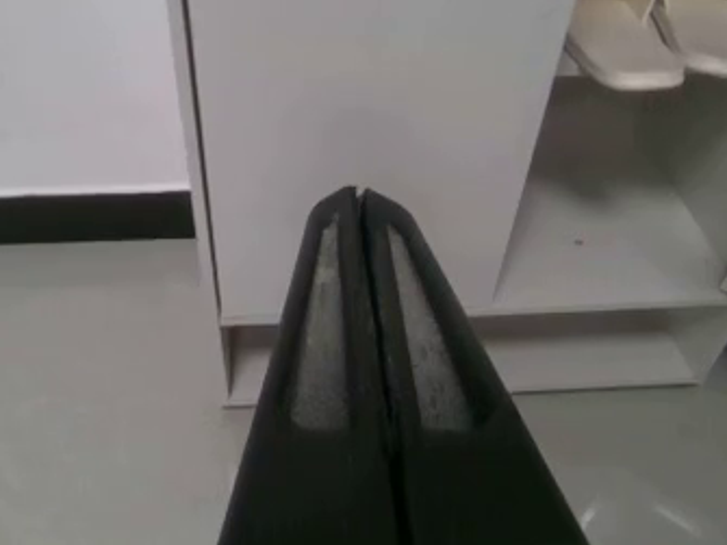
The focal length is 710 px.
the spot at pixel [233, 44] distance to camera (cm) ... 45
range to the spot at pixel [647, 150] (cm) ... 84
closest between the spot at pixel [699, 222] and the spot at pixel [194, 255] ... spot at pixel [699, 222]
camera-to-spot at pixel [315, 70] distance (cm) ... 47
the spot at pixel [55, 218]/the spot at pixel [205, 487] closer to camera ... spot at pixel [205, 487]
